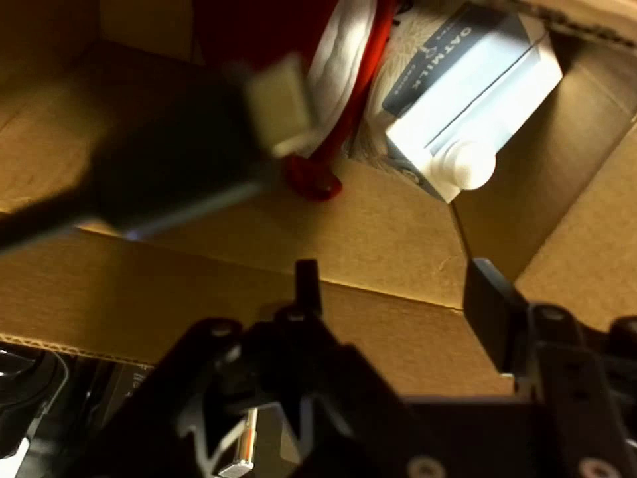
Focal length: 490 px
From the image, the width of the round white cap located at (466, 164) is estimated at 2.7 cm.
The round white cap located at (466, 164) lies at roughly 25.1 cm from the camera.
